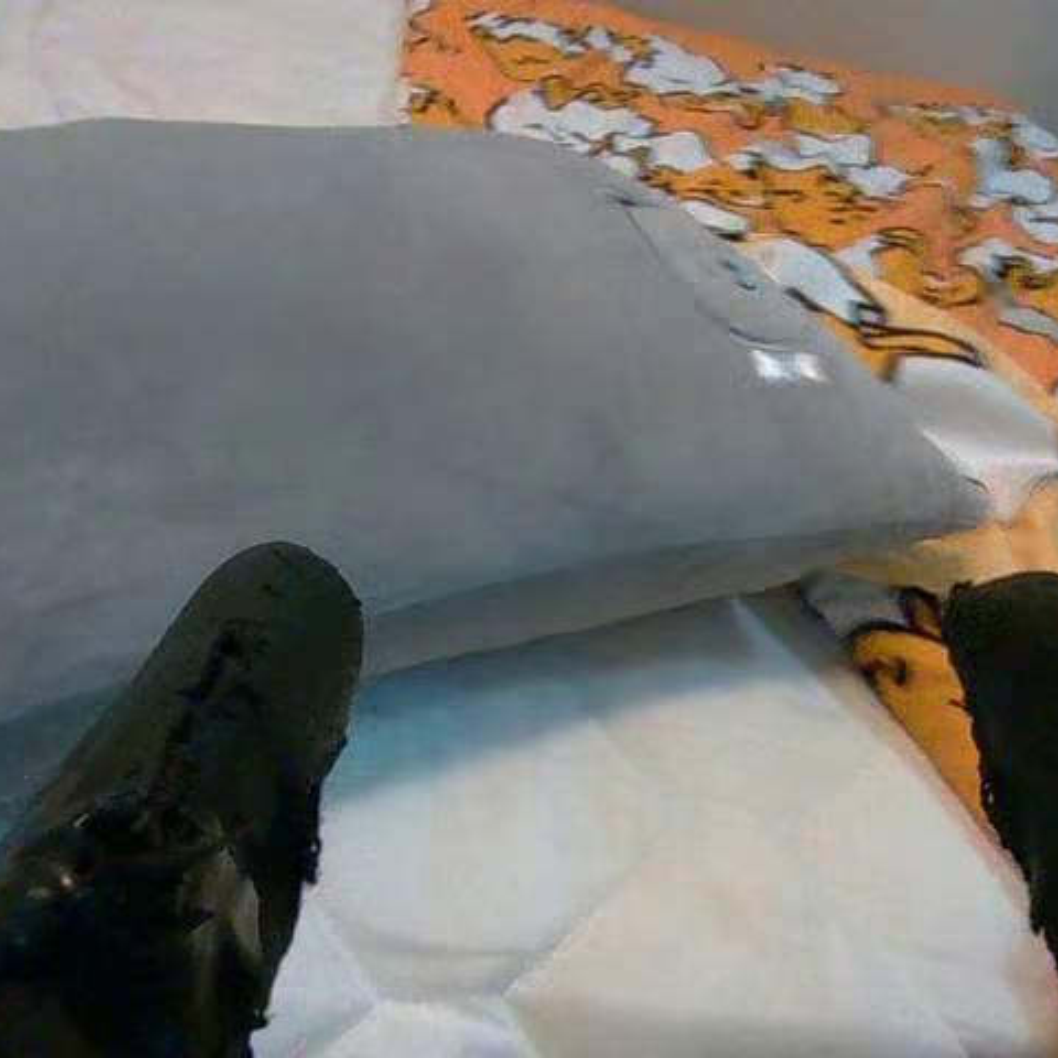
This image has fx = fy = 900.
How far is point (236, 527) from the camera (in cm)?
20.2
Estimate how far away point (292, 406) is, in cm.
21.0
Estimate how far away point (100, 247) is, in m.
0.214
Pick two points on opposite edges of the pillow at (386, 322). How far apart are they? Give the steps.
Real size ≈ 16.2 cm
Edge pixels: (357, 130), (438, 655)
Size in the image = √((438 − 357)² + (655 − 130)²) = 531 px
